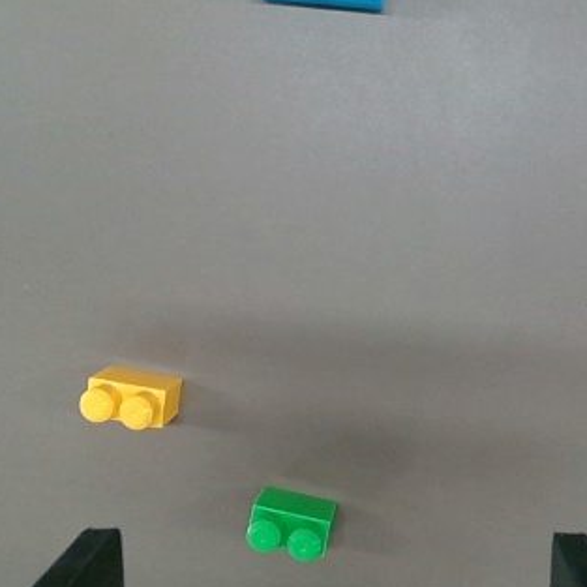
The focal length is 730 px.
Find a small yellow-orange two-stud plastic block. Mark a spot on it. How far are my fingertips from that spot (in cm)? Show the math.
Where the fingertips would meet: at (340, 549), depth ≈ 16.4 cm
Small yellow-orange two-stud plastic block: at (141, 398), depth ≈ 55.0 cm
Ahead = object depth - fingertip depth = 55.0 - 16.4 = 38.6 cm
Right of the fingertips ≈ -17.5 cm
Down from the fingertips ≈ 3.2 cm
Total distance = sqrt(ahead^2 + right^2 + down^2) = sqrt(38.6^2 + (-17.5)^2 + 3.2^2) = 42.5 cm
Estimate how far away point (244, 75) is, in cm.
56.3
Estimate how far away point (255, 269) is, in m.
0.58
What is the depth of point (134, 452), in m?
0.61
